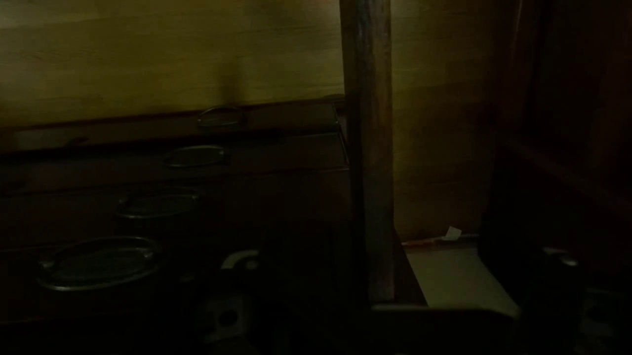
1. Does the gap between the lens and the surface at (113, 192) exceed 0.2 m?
Yes
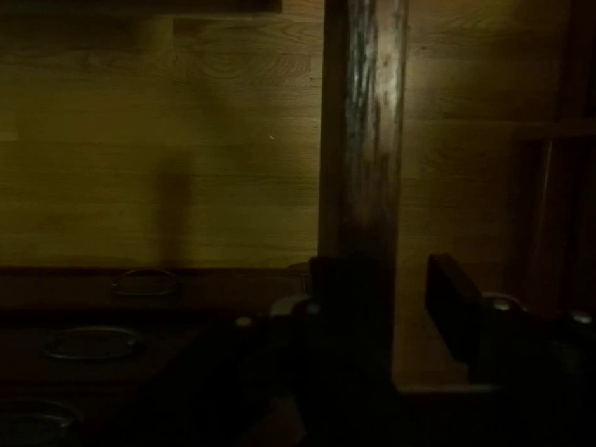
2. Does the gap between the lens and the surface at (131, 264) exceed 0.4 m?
Yes
